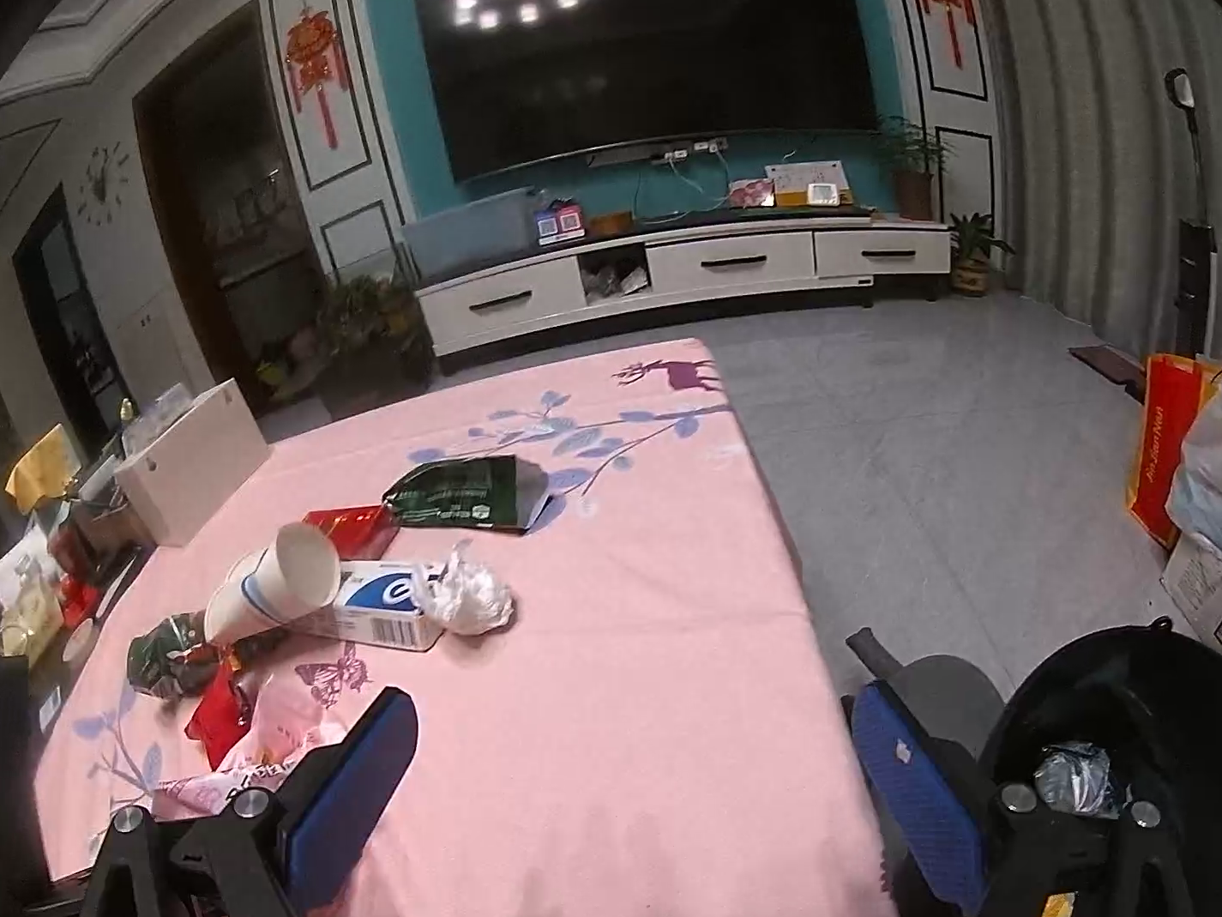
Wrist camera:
Question: What's the grasp width for the flat dark green packet at pixel (467, 493)?
Answer: Measured across, the flat dark green packet at pixel (467, 493) comes to 47 millimeters.

Question: How far away does the flat dark green packet at pixel (467, 493) sit from the point where this was shot?
Answer: Looking through the camera, the flat dark green packet at pixel (467, 493) is about 332 millimeters away.

Question: Which would the camera see as farther away: the red packet at pixel (356, 527) or the white box?
Answer: Out of the red packet at pixel (356, 527) and the white box, the one further from the camera is the white box.

